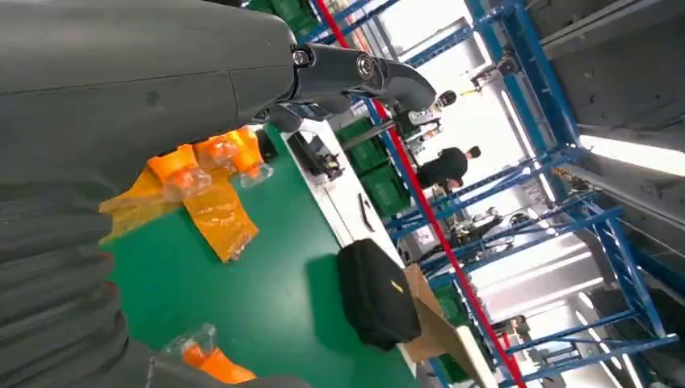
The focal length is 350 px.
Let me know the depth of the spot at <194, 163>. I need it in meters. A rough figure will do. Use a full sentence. Along the camera's viewing axis, the spot at <194, 163> is 0.45 m out.
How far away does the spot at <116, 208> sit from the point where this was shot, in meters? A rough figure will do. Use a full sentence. The depth of the spot at <116, 208> is 0.39 m.
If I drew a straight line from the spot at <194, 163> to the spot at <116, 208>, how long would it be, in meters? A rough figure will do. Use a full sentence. The real-world distance between the spot at <194, 163> and the spot at <116, 208> is approximately 0.10 m.
